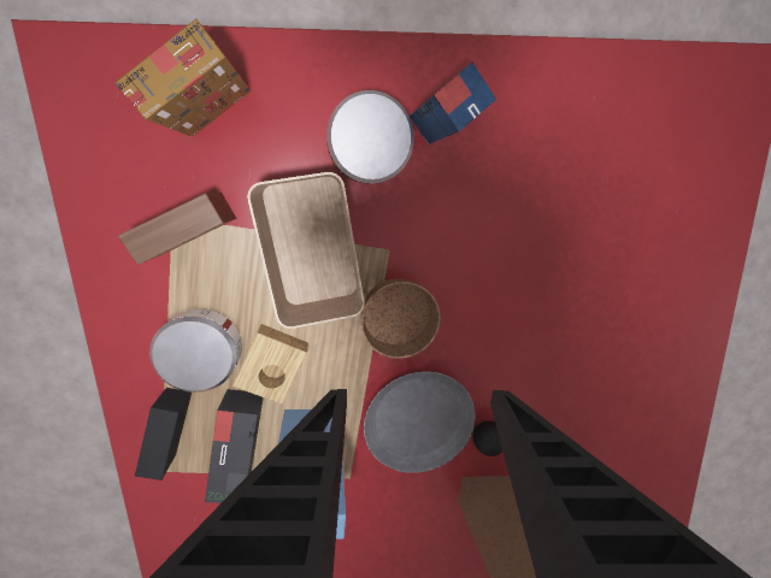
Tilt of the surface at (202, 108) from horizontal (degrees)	90
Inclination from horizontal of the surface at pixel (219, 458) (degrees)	0
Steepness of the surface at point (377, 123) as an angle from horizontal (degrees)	0
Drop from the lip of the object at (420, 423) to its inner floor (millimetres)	14
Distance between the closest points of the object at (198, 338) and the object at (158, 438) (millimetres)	18
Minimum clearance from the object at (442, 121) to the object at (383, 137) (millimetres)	7
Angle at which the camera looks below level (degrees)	73
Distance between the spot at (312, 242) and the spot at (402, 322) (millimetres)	139
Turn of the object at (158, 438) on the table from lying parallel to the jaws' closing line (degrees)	72
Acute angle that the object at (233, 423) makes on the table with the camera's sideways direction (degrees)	78
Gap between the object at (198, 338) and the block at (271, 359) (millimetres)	5
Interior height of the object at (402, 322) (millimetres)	29
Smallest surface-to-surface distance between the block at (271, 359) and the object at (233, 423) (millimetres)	11
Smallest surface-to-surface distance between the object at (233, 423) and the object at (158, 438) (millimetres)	38
